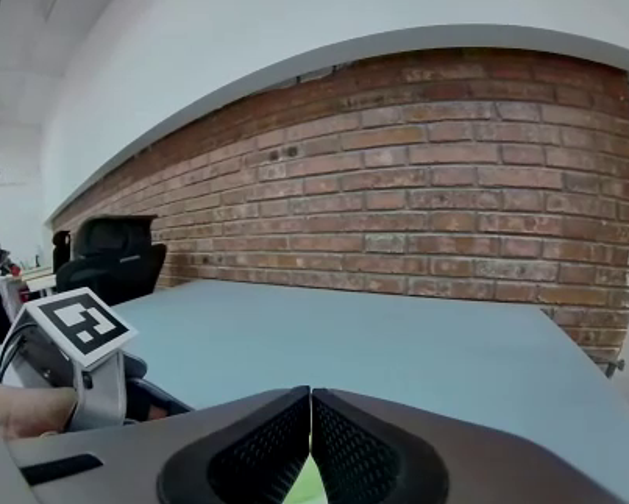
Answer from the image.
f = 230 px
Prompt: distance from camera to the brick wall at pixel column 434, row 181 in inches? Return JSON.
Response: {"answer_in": 21.9}

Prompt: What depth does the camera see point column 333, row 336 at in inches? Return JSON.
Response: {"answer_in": 16.8}

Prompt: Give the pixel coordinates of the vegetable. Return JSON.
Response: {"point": null}

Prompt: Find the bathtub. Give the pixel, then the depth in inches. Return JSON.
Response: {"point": null, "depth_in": null}

